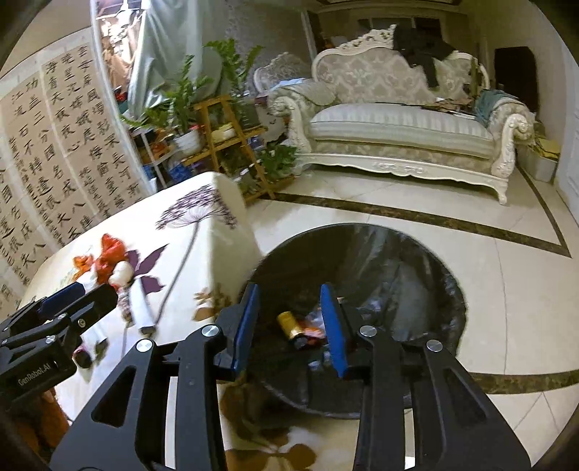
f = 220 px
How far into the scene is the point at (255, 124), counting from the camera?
I'd say 1.266 metres.
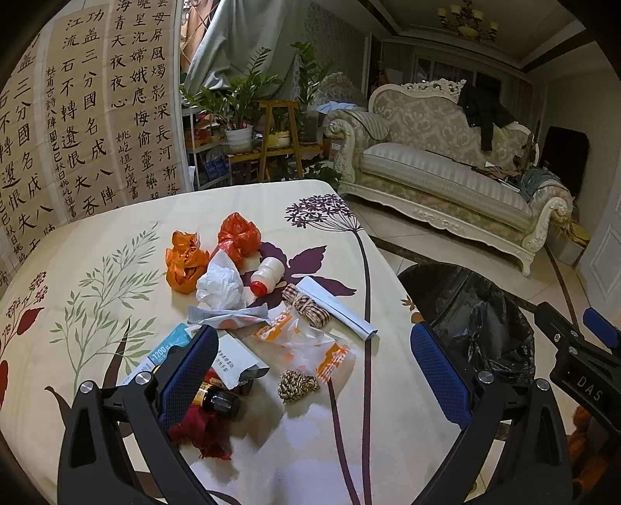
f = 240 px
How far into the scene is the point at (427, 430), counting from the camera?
I'd say 0.130 metres.
